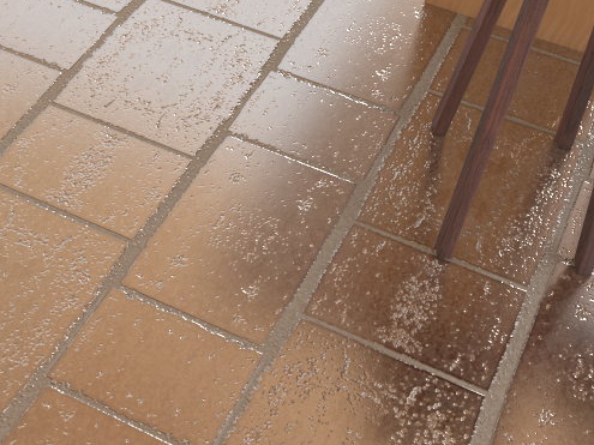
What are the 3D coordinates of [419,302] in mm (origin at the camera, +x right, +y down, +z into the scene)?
(259, 171, 2331)

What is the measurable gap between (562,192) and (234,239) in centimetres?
80

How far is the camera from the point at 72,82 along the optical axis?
2.69 meters

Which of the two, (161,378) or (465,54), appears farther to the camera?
(465,54)

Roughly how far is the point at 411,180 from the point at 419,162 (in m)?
0.07

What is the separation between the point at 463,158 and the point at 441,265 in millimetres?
353

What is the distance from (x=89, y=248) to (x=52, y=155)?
12.2 inches

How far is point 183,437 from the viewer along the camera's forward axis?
2.05 meters

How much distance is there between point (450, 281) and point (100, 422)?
83cm

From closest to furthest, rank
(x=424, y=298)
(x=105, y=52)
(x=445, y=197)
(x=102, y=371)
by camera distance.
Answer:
(x=102, y=371)
(x=424, y=298)
(x=445, y=197)
(x=105, y=52)

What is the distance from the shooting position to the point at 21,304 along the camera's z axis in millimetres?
2211

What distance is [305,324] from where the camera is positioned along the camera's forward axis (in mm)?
2260

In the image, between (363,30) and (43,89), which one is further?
(363,30)

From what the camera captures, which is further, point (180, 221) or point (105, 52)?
point (105, 52)

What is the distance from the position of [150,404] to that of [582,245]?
1003 mm

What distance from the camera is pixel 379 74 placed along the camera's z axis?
282 cm

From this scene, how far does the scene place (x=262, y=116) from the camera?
2.67 meters

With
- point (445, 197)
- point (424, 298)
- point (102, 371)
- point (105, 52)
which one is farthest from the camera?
point (105, 52)

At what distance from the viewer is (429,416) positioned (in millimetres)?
2145

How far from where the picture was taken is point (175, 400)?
6.89 ft

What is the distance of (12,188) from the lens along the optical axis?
7.95 ft

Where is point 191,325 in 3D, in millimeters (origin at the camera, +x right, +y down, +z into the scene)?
(-221, 216, 2223)

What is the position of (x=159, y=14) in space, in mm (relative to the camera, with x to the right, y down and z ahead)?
(-380, -574, 2902)
